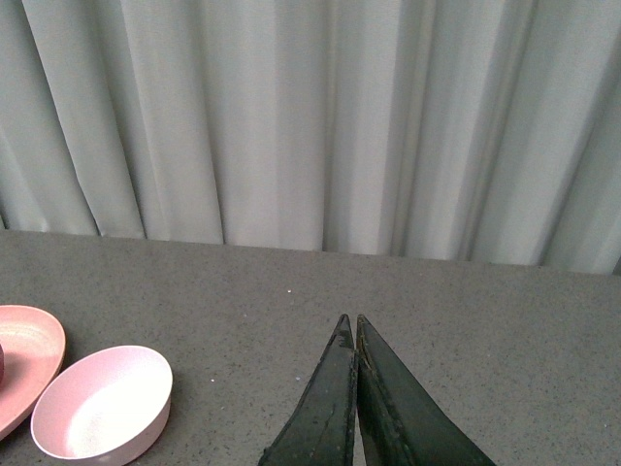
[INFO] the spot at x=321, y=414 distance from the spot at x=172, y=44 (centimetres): 55.8
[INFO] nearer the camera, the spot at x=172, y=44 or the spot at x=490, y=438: spot at x=490, y=438
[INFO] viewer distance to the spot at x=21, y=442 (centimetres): 37.7
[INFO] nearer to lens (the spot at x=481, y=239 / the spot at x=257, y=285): spot at x=257, y=285
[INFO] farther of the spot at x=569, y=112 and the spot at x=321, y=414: spot at x=569, y=112
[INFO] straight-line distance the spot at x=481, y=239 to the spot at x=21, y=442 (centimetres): 69.7
